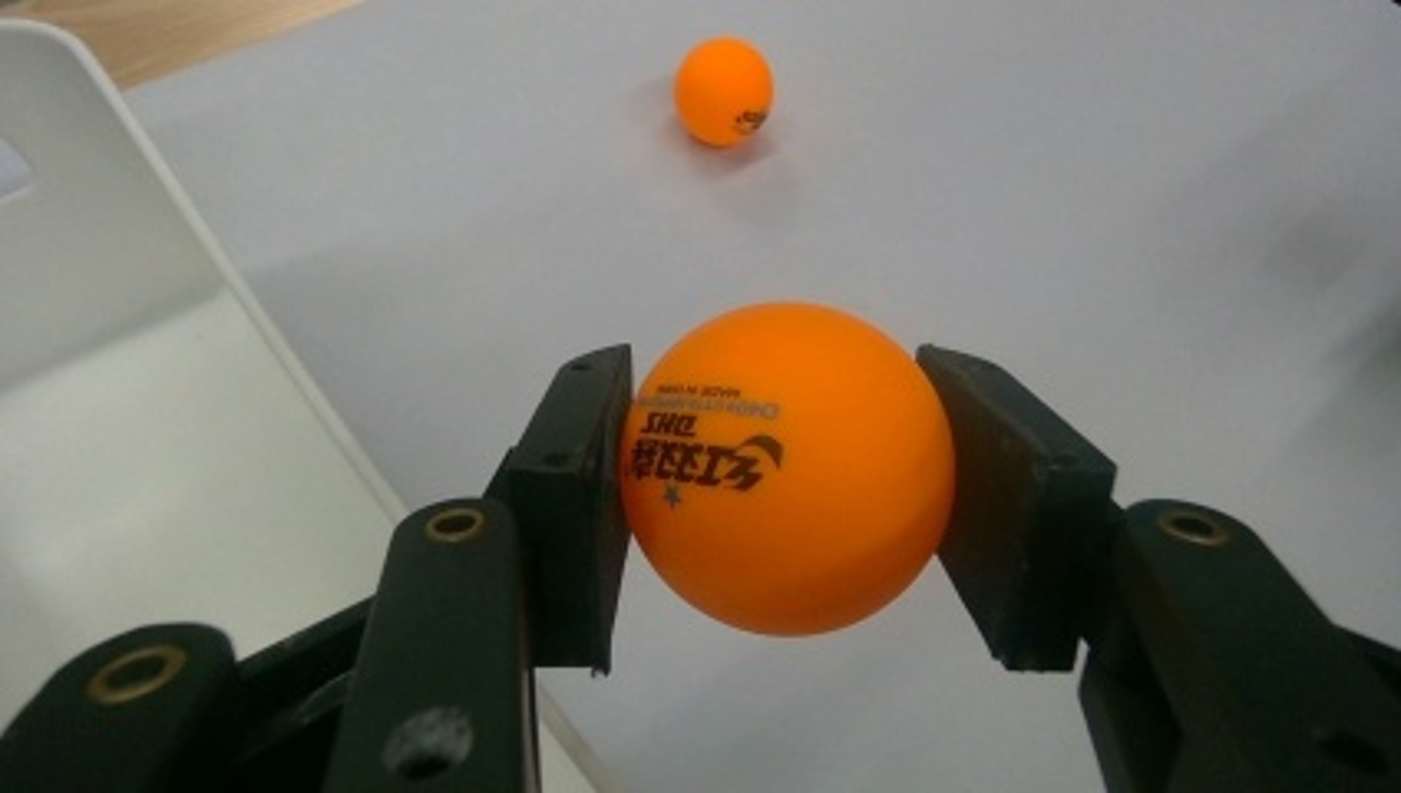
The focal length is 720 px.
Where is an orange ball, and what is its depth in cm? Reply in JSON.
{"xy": [784, 460], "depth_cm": 8.1}
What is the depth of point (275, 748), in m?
0.06
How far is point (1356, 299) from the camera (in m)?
0.31
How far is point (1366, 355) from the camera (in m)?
0.29
